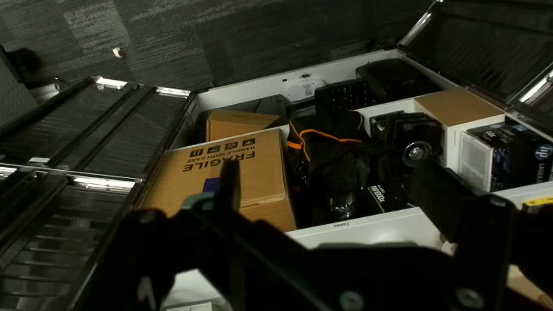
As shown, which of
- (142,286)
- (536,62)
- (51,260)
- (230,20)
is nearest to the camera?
(142,286)

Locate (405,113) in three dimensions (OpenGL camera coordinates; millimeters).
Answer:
(312, 105, -778)

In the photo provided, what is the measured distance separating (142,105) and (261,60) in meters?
0.504

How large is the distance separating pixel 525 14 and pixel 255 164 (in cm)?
71.3

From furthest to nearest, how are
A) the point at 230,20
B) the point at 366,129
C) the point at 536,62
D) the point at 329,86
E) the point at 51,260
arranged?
the point at 230,20 → the point at 329,86 → the point at 366,129 → the point at 536,62 → the point at 51,260

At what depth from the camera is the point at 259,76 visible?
134.1 centimetres

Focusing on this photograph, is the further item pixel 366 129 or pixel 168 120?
pixel 168 120

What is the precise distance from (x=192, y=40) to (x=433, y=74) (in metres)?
0.889

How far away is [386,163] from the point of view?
71.6 cm

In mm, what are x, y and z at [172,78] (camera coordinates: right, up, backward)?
(-443, 326, -1328)

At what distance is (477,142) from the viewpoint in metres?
0.657

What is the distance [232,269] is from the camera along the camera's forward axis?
98mm

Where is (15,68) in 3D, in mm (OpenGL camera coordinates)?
(-1003, 336, -1213)

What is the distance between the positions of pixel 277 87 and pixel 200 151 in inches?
19.50

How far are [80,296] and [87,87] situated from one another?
3.016 ft

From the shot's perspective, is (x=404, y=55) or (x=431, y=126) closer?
(x=431, y=126)

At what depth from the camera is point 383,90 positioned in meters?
0.940

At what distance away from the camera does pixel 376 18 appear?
4.084ft

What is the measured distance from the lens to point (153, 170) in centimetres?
77.5

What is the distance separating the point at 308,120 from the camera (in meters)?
0.788

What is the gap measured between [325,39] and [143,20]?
2.333 ft

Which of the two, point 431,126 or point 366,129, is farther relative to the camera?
point 366,129

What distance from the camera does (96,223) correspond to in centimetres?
59.8
